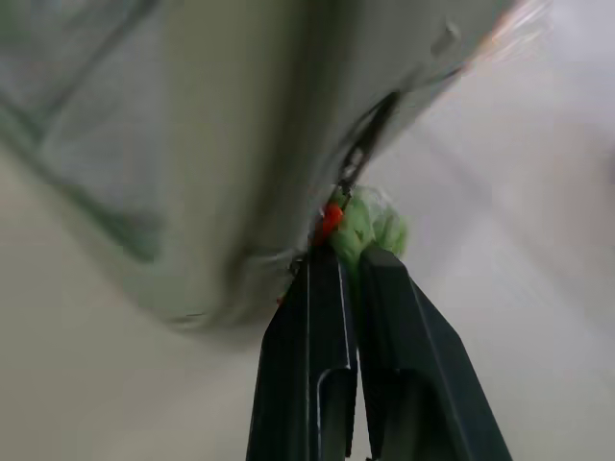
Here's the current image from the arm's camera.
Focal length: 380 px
### Check: pixel (65, 91) nearer than 100 millimetres to camera?
(1) No (2) Yes
(1)

### How far back from the lens is pixel (400, 278)?
(1) 53 millimetres (2) 74 millimetres (3) 38 millimetres
(2)

### Which one's nearer, pixel (66, 105) or pixel (339, 279)?
(1) pixel (339, 279) (2) pixel (66, 105)
(1)

### distance from camera to the keychain near (370, 224)?
(1) 41 millimetres (2) 86 millimetres (3) 180 millimetres (4) 20 millimetres
(2)

### What depth would a depth sensor at the camera report for pixel (52, 151)?
(1) 141 millimetres (2) 73 millimetres (3) 38 millimetres (4) 19 millimetres
(1)

### For this photo, is pixel (303, 243) or pixel (391, 326) closer to the camera?
(1) pixel (303, 243) (2) pixel (391, 326)
(2)

